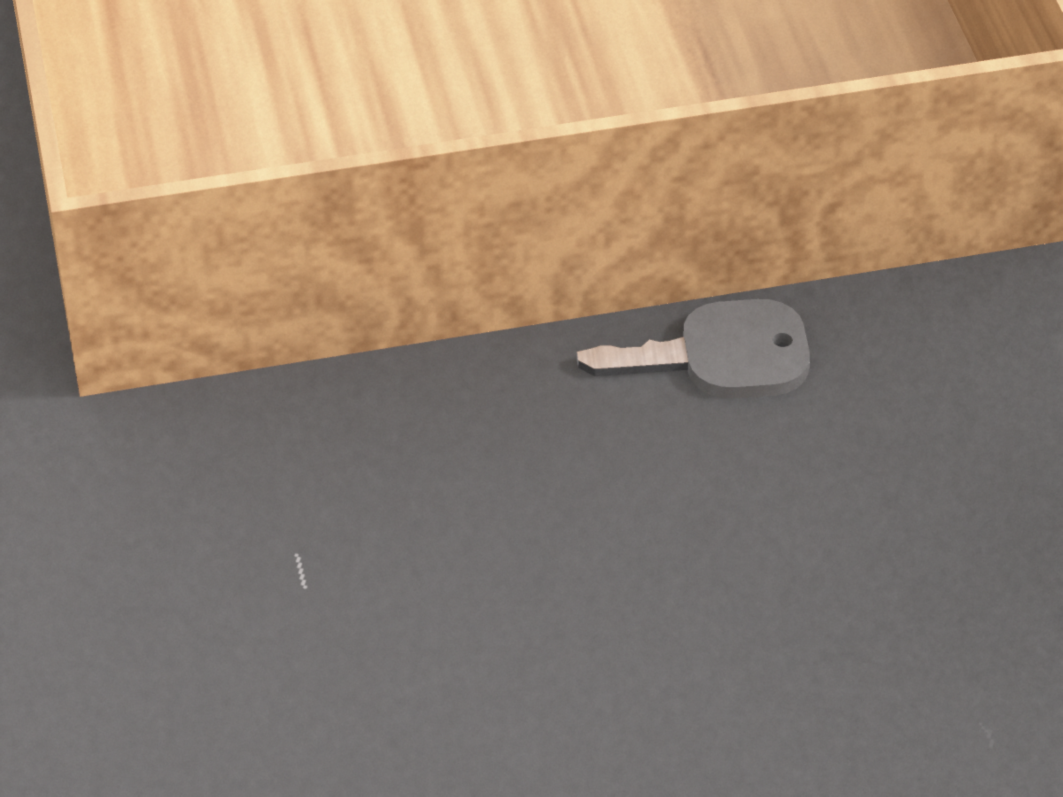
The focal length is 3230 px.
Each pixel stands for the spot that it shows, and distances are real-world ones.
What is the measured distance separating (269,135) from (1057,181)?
16.5 cm

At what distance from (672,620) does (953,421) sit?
0.075 m

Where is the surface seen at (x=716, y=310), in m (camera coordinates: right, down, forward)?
(0.037, -0.018, 0.646)

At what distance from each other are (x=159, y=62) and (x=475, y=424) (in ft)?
0.417

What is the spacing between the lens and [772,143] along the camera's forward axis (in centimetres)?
62.7

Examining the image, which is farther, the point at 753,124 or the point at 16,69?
the point at 16,69

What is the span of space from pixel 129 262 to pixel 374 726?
0.339ft

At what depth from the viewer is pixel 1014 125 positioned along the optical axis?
0.638m

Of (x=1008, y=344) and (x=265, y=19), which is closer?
(x=1008, y=344)

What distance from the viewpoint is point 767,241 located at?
0.646m

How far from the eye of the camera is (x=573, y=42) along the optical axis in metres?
0.705

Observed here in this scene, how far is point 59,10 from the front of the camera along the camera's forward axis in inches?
28.10

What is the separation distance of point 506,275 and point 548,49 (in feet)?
0.278

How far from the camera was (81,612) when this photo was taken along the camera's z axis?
1.956ft

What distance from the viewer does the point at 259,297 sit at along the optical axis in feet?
2.055

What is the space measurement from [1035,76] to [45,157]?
19.2 centimetres

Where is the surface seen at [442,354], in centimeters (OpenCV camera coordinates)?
(-1.8, -0.9, 64.2)

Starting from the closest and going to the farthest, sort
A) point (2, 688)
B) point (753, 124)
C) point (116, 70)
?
point (2, 688) < point (753, 124) < point (116, 70)

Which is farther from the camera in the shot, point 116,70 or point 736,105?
point 116,70

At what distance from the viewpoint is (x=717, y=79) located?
2.283 feet

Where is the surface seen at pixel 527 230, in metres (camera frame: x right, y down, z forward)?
(-0.001, -0.033, 0.629)

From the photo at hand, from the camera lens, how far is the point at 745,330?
642mm

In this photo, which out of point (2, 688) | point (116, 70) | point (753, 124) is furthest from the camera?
point (116, 70)
